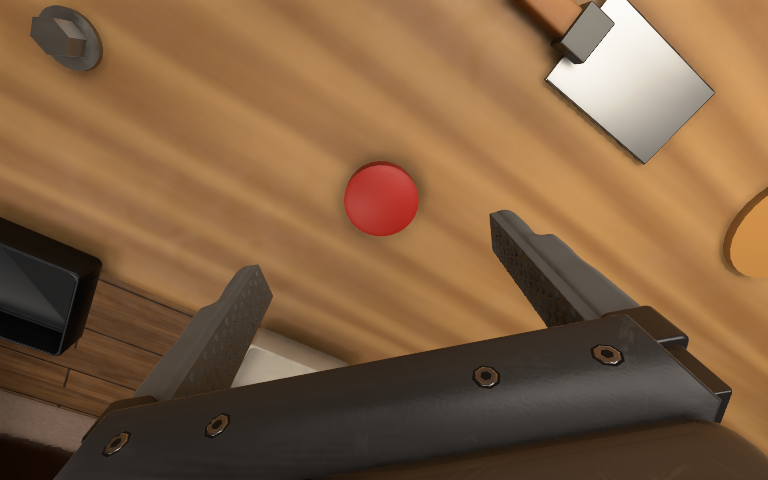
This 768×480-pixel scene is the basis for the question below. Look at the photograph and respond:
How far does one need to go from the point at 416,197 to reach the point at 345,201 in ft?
0.161

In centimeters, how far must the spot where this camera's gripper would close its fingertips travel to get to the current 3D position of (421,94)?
11.7

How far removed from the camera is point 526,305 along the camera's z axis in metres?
0.280

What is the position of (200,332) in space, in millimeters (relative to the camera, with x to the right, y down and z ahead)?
(-64, 32, 110)

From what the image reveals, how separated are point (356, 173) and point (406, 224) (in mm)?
50

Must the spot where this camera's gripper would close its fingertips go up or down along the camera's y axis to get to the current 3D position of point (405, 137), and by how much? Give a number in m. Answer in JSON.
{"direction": "up", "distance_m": 0.077}

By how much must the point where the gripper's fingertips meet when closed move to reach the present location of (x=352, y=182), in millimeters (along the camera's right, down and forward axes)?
(-17, -47, 60)

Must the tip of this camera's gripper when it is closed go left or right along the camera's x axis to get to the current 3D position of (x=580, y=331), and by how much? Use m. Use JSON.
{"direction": "right", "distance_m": 0.041}

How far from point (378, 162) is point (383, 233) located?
0.050 metres

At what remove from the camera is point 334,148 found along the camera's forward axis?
8.50 inches

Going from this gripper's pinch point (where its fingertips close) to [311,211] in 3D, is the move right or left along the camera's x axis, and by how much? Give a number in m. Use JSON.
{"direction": "left", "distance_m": 0.050}

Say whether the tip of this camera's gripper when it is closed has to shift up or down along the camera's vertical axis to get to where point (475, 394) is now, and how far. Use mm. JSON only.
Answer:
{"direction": "down", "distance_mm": 18}

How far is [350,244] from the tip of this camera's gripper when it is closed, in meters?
0.099

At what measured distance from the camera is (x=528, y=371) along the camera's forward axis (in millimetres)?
55

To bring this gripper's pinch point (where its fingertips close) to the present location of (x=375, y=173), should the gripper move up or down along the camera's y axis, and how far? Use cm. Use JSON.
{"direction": "up", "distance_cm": 5.2}

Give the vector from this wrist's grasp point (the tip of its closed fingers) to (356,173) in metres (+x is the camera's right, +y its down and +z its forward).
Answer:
(-0.014, -0.053, 0.061)

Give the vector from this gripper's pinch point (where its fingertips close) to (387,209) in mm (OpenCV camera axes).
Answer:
(7, -29, 68)

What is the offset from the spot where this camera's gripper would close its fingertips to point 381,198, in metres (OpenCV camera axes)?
(0.002, -0.037, 0.065)

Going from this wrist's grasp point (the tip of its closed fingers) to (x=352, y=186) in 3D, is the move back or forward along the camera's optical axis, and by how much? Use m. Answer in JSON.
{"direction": "forward", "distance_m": 0.061}

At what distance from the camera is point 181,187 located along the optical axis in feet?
0.737
